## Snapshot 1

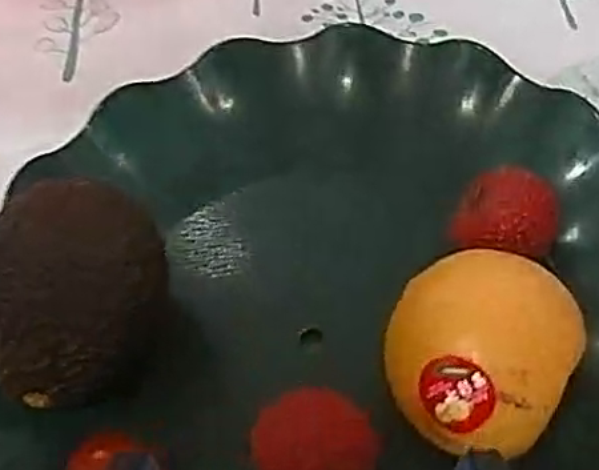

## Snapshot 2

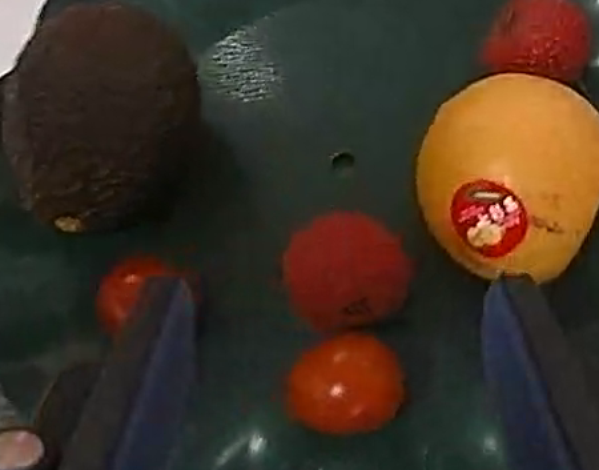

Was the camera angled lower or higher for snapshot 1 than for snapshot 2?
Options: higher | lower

higher

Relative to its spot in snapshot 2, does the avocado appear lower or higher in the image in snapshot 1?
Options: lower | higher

lower

